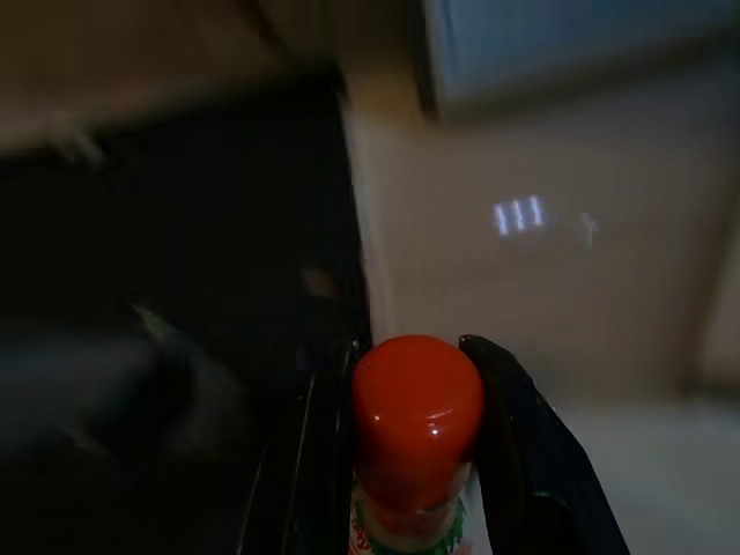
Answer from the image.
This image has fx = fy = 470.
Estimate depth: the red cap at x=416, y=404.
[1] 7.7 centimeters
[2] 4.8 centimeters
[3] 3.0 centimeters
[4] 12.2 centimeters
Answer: [1] 7.7 centimeters
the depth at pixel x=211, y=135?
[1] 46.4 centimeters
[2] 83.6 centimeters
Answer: [2] 83.6 centimeters
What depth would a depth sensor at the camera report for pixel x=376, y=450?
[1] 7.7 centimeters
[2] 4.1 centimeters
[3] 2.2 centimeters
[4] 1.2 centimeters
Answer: [1] 7.7 centimeters
